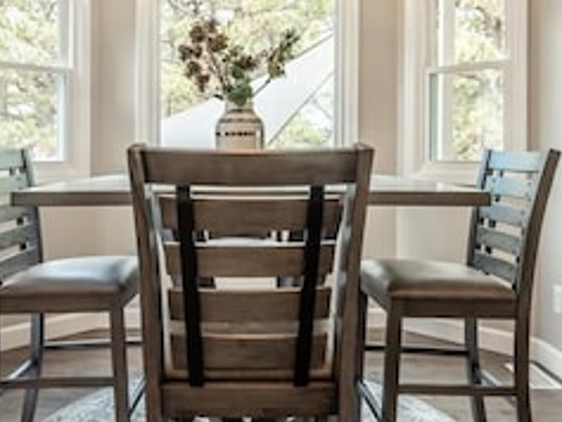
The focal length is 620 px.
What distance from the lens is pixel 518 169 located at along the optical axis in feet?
6.77

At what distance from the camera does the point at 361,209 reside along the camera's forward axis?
45.7 inches

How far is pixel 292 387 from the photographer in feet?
4.02

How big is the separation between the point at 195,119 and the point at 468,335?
6.37 ft

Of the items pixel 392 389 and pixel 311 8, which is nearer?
pixel 392 389

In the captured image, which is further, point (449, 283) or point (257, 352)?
point (449, 283)

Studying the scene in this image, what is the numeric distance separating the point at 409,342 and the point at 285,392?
2.23 m

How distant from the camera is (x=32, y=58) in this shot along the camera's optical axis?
3.14m

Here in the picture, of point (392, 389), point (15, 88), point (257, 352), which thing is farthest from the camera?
point (15, 88)

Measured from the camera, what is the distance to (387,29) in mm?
3424

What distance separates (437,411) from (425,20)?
80.3 inches

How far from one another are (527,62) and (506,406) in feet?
5.22

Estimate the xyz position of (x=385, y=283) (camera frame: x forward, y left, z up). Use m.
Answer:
(1.93, -0.31, -0.21)

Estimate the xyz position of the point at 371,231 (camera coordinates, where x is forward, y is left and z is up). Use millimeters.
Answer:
(3541, -494, -96)

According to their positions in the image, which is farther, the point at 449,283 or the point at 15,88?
the point at 15,88

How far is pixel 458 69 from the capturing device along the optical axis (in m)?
3.29

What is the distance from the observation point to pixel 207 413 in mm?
1197

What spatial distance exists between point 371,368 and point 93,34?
7.40 feet

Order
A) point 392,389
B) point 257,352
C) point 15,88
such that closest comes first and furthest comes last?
point 257,352, point 392,389, point 15,88

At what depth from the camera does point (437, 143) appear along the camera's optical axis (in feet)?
11.3

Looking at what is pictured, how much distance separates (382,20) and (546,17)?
0.86 metres

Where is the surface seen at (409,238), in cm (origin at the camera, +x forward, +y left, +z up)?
(349, -69, -13)

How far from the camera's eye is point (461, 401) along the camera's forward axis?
2608 millimetres
